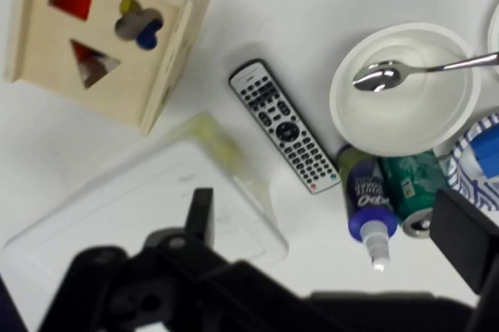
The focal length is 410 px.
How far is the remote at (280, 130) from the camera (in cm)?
51.5
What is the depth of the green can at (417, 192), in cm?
46.1
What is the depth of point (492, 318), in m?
0.078
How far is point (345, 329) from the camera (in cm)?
7.5
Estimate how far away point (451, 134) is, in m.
0.452
